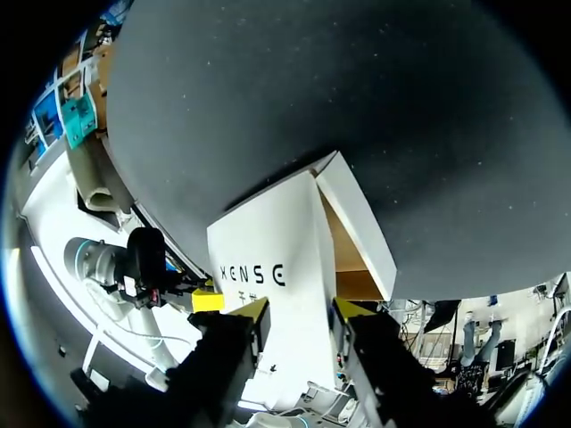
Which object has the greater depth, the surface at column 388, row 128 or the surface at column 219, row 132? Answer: the surface at column 219, row 132
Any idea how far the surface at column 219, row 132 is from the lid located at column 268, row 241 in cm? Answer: 12.0 centimetres
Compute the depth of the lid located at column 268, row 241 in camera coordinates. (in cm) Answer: 14.5 centimetres
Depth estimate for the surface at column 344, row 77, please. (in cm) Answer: 8.5 centimetres
